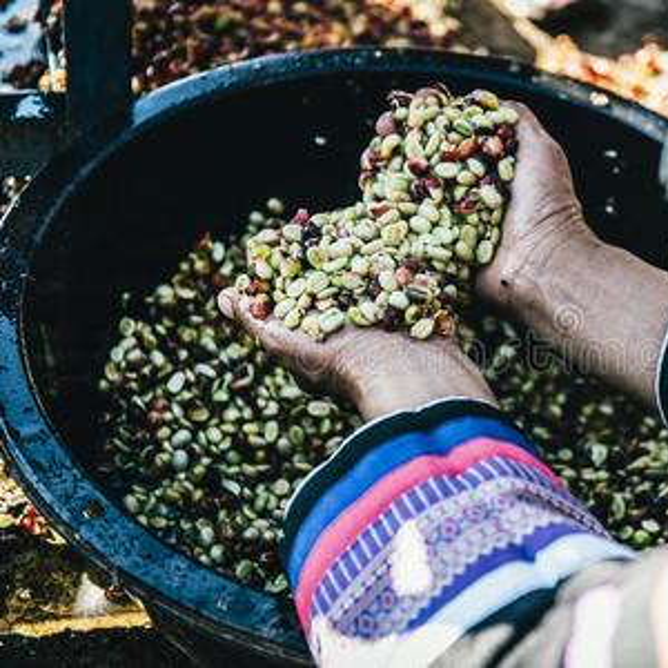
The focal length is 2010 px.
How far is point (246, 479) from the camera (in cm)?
138.8
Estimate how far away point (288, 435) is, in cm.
140.6
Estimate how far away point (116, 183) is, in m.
1.369
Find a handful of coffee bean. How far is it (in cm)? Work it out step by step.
Position in the image: (395, 223)
Edge pixels: (286, 326), (517, 114)
Span in pixels = sqrt((517 - 286)^2 + (326 - 114)^2) = 314 px
Actual span ≈ 20.5 cm
Depth = focal length * actual span / span in pixels = 2010 * 20.5 / 314 = 131.2 cm
